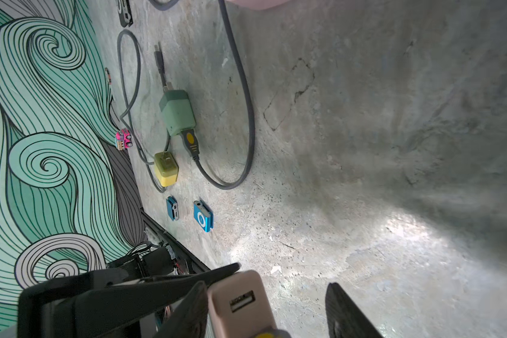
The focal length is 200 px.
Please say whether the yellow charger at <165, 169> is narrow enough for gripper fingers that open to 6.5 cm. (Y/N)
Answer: Y.
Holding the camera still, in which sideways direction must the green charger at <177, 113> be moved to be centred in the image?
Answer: Right.
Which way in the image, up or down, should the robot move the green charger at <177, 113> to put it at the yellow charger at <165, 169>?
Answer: Down.
